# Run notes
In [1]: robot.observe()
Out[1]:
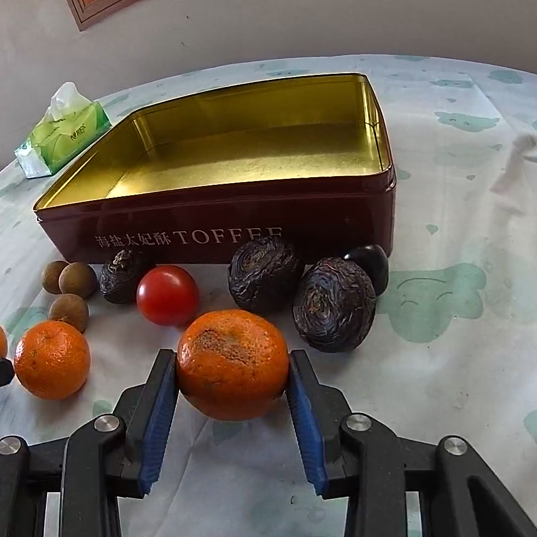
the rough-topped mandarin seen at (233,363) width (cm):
4
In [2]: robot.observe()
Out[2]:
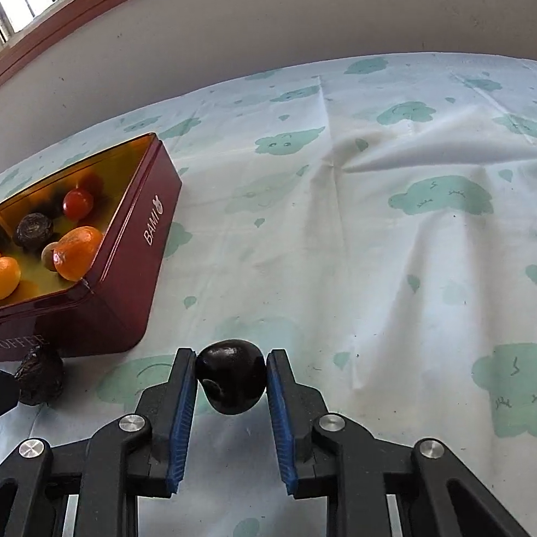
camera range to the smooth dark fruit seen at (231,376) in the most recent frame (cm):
11
